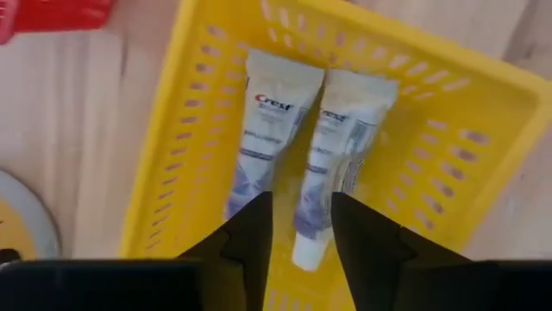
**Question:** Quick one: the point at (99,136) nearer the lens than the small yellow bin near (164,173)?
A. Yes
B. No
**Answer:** B. No

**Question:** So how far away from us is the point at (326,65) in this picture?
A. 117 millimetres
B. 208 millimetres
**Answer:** A. 117 millimetres

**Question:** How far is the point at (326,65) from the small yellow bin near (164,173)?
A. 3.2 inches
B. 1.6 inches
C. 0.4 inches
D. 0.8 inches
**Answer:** A. 3.2 inches

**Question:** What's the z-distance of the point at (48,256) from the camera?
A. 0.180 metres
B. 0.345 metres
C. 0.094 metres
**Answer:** A. 0.180 metres

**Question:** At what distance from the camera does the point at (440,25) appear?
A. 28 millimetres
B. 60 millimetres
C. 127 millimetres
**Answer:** C. 127 millimetres

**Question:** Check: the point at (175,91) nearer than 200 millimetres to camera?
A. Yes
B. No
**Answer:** A. Yes

